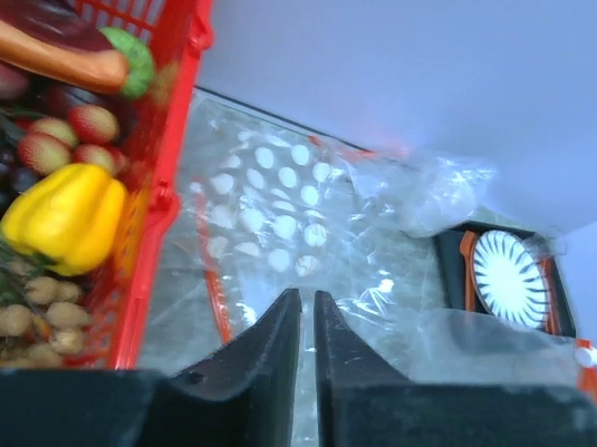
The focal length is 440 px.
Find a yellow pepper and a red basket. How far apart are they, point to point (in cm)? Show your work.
Yellow pepper: pixel (64, 220), depth ≈ 32.6 cm
Red basket: pixel (163, 10), depth ≈ 46.7 cm
Offset in the image plane ≈ 23.7 cm
Depth offset = 46.7 - 32.6 = 14.1 cm
Straight-line distance = √(offset in the image plane² + depth offset²) = √(23.7² + 14.1²) = 27.6 cm
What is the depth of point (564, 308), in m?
0.88
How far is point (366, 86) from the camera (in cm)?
62.5
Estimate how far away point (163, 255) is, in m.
0.52
